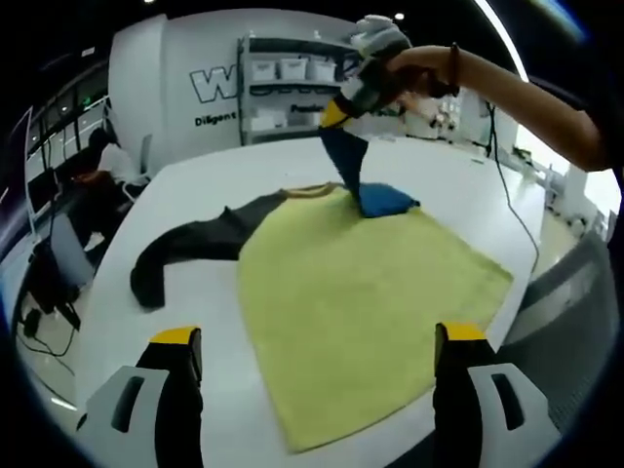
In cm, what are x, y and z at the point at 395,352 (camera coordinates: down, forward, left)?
(11.2, 16.1, -7.4)

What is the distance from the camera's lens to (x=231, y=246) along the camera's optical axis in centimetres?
28.6

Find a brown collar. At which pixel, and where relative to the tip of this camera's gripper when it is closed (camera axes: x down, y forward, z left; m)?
[311, 191], offset (-0.142, 0.322, 0.008)

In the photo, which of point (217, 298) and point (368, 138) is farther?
point (368, 138)

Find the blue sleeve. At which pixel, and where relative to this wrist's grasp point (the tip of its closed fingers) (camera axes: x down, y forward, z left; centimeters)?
(348, 161), offset (-15.9, 17.3, -5.1)

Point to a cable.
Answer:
[509,204]

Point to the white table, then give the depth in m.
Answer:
(273,166), 0.637 m

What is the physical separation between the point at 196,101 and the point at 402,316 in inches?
109.40

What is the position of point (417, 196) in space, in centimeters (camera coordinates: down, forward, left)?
(-9.0, 45.6, -24.7)

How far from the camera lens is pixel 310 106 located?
2.552 meters

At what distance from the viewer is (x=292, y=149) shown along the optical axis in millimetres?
852

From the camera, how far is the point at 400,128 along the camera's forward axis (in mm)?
1498

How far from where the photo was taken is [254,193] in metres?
0.456

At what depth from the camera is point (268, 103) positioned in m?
2.273

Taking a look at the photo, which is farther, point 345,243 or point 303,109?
point 303,109

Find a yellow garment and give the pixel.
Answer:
(361, 301)

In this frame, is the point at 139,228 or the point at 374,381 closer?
the point at 374,381

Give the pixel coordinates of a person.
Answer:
(107, 166)

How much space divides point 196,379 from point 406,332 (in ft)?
0.614

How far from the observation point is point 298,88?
232.7cm

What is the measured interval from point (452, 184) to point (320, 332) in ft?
2.069

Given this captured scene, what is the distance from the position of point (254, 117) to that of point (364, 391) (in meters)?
2.233

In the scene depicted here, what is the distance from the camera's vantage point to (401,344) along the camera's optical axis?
16.8 cm
